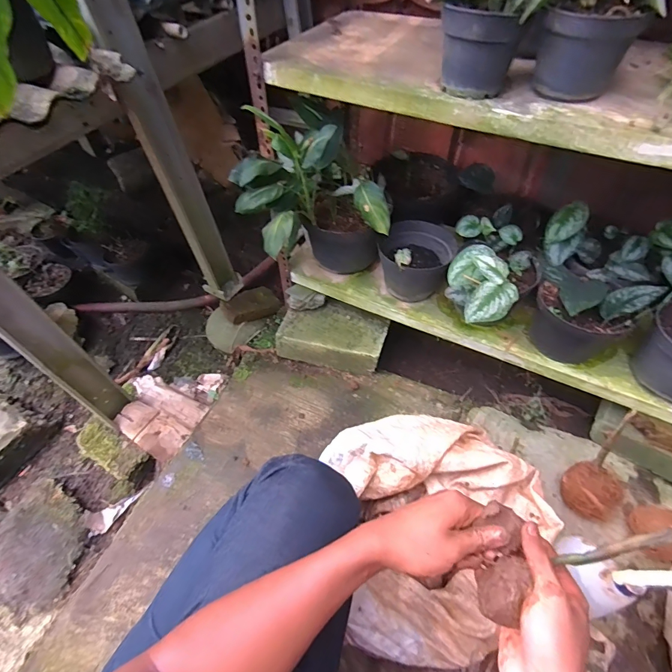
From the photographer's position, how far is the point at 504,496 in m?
0.726

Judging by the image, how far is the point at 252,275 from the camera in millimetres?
1274

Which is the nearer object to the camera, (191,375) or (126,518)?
(126,518)

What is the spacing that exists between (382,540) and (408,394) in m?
0.579

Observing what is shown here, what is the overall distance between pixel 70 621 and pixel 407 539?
69.1 centimetres

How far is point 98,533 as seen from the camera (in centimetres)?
81.3

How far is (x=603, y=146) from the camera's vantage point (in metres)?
0.506

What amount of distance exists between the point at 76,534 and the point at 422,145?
49.11 inches

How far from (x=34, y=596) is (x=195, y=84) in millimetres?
1317

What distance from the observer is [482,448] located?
701mm

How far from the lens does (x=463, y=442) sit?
0.729 m

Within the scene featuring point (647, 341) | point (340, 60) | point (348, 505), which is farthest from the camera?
point (647, 341)

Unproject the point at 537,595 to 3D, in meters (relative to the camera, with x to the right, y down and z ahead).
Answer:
(0.171, 0.220, 0.335)

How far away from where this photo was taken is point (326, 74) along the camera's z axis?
2.095 ft

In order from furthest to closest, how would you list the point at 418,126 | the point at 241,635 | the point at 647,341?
the point at 418,126
the point at 647,341
the point at 241,635

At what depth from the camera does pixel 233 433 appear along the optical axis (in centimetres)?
89.4

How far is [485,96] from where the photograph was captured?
1.823 feet

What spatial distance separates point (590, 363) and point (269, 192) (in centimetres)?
73.3

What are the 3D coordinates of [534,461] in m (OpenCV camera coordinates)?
(0.424, 0.267, 0.840)

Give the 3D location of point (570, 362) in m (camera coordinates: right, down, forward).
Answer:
(0.475, 0.053, 0.797)

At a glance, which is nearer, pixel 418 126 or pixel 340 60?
pixel 340 60

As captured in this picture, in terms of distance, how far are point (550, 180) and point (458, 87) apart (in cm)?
57.9

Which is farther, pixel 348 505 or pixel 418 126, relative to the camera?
pixel 418 126
